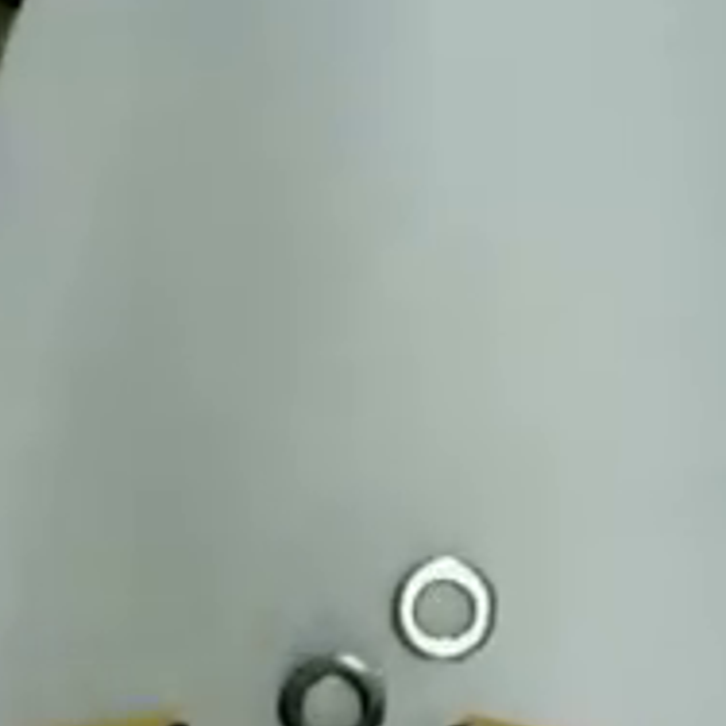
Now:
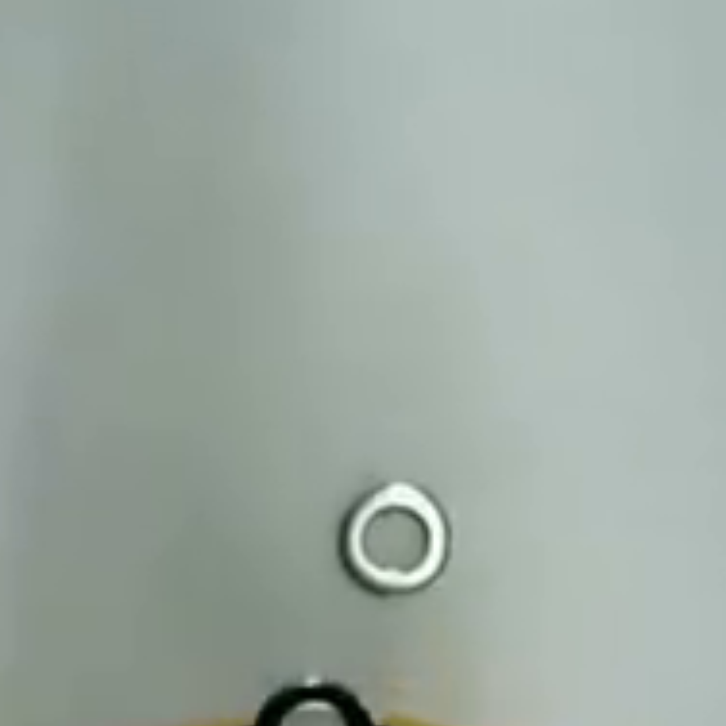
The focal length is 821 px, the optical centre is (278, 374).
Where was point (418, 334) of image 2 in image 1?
[476, 413]
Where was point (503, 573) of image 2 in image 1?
[543, 636]
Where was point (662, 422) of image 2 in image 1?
[694, 513]
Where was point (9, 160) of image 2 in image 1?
[89, 203]
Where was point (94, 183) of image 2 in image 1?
[173, 236]
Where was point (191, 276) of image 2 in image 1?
[263, 338]
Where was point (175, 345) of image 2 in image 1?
[244, 404]
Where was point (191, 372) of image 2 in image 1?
[257, 432]
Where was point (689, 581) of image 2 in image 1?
[705, 663]
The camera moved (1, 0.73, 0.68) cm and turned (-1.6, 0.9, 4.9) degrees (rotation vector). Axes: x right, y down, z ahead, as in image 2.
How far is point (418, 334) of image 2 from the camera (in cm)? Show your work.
Same point in image 1: (476, 413)
Lens distortion: small
Without the rotation = (476, 413) rotated by (1.6, -0.9, -4.9) degrees = (464, 374)
Shift in x = 464 − 418 = 46 px
Pixels from centre = 464 − 278 = 186 px
Depth = (focal length × move right − pixels from centre × move ahead) / shift = (821 × 1 − 186 × 0.68) / 46 = (821 − 126.48) / 46 = 694.52 / 46 = 15.1 cm
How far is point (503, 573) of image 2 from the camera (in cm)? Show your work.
Same point in image 1: (543, 636)
Lens distortion: too large to triangulate
Depth ≈ 13.3 cm
